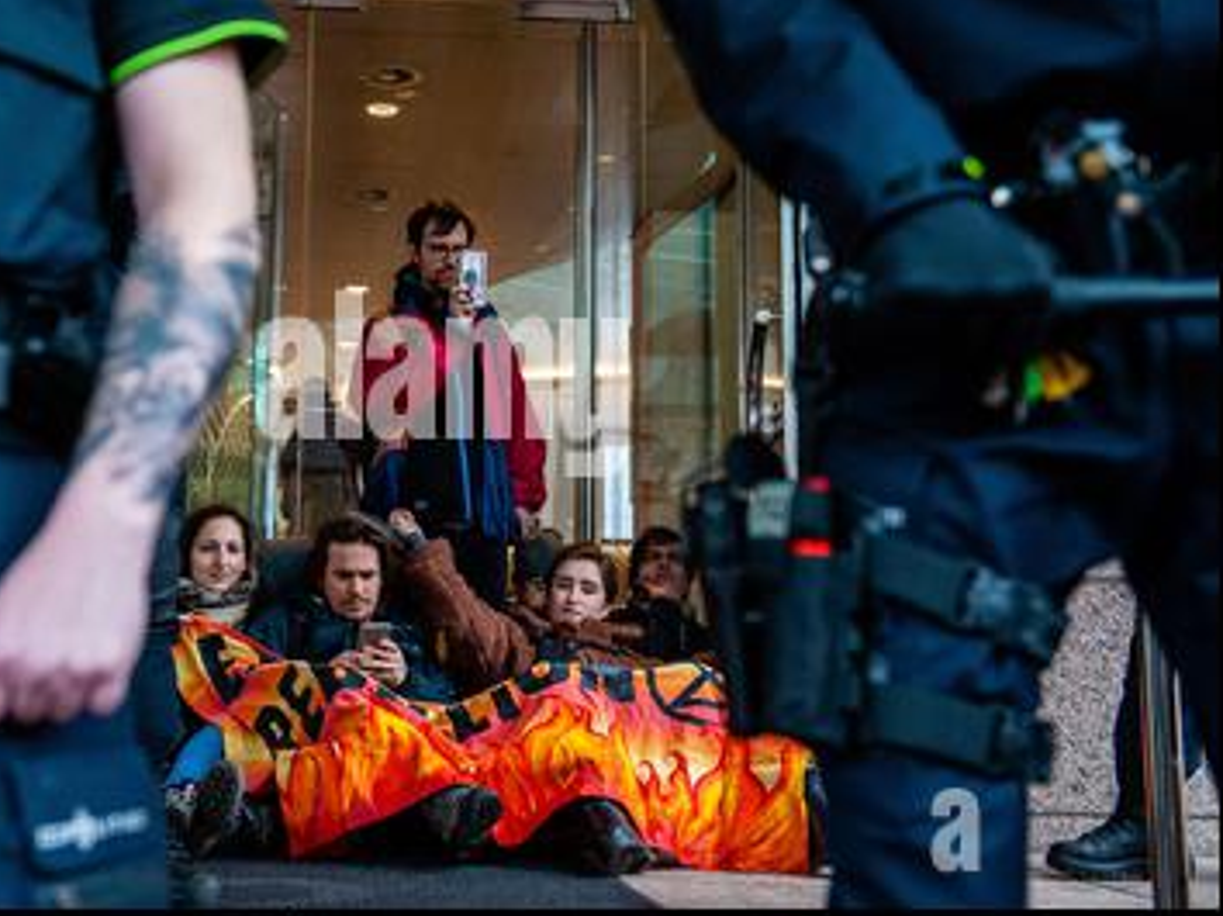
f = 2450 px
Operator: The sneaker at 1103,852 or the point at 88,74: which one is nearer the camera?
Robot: the point at 88,74
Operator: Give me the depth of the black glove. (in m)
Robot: 2.15 m
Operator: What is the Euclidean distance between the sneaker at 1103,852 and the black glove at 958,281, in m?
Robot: 2.54 m
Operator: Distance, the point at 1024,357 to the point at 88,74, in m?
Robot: 0.88 m
